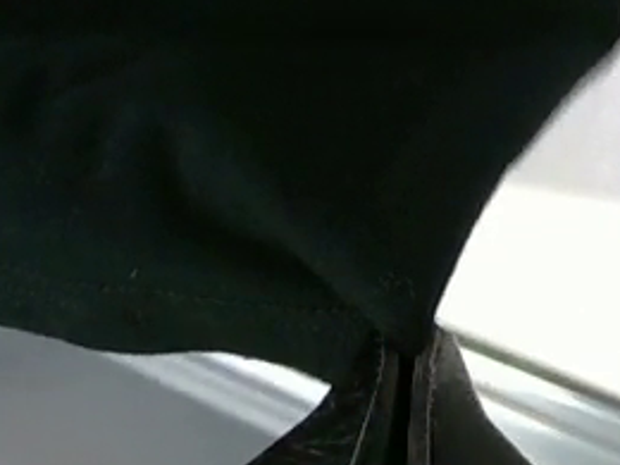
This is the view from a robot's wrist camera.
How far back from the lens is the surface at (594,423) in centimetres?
about 30.9 cm
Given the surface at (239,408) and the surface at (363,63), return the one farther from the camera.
the surface at (239,408)
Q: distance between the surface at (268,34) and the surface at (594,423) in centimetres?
about 16.9 cm
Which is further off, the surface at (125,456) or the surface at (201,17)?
the surface at (125,456)
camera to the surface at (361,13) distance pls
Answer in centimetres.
about 25.0 cm
